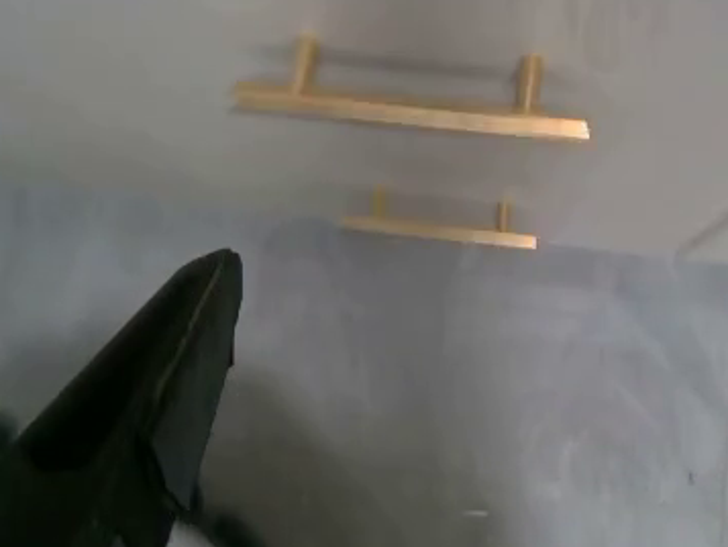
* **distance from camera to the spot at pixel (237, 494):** 25.7 inches.
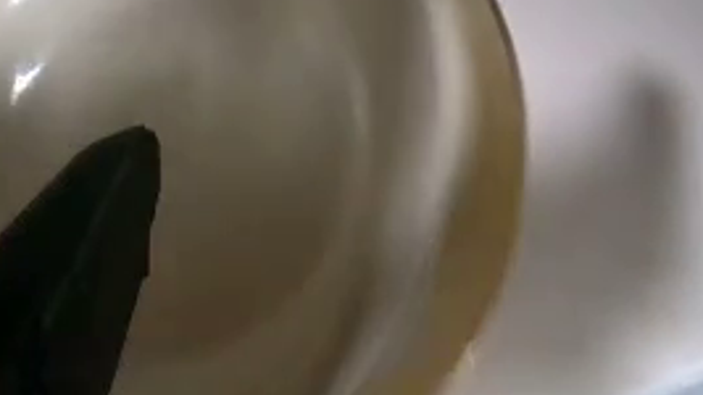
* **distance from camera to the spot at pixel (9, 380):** 3.8 inches.
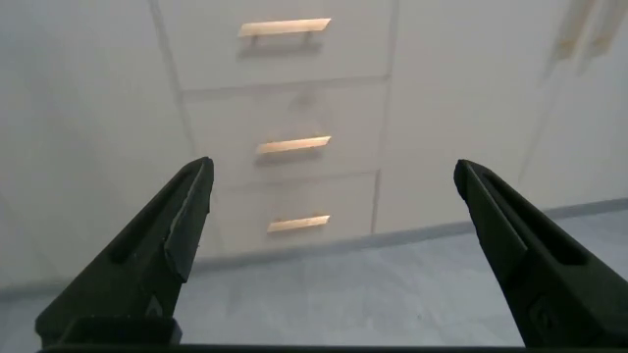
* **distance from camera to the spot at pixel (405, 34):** 22.5 inches.
